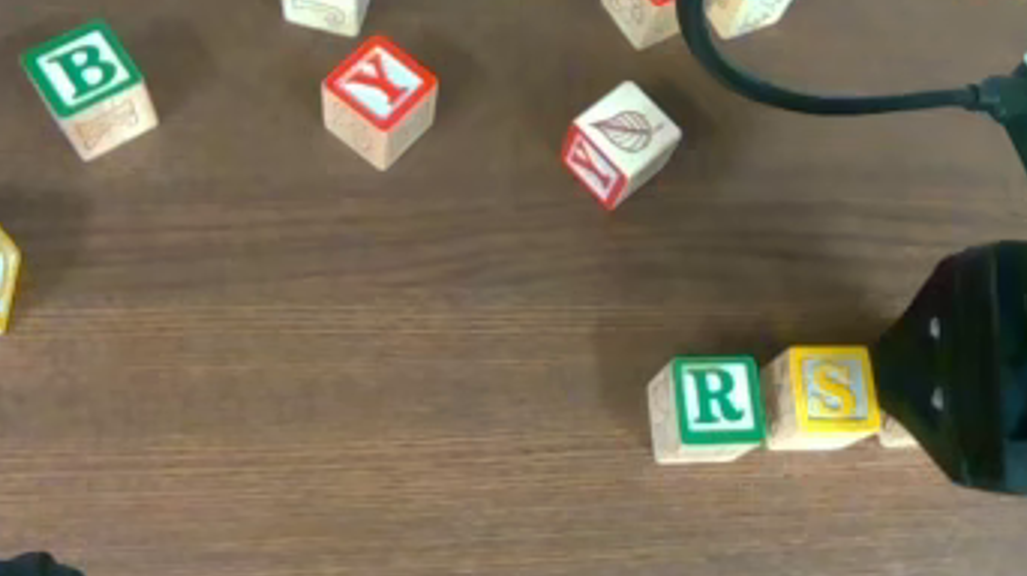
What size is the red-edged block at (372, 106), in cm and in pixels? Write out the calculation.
True size ≈ 3.9 cm
Edges: (341, 138), (415, 64)
Size in pixels = √((415 − 341)² + (138 − 64)²) = 105 px
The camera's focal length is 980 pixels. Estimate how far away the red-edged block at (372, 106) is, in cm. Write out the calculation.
Distance = focal length × true size / size in pixels = 980 × 3.9 / 105 = 36.4 cm
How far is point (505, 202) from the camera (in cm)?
37.2
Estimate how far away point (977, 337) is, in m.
0.26
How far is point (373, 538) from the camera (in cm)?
31.7
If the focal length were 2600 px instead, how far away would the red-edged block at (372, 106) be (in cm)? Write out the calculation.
Distance = focal length × true size / size in pixels = 2600 × 3.9 / 105 = 96.6 cm
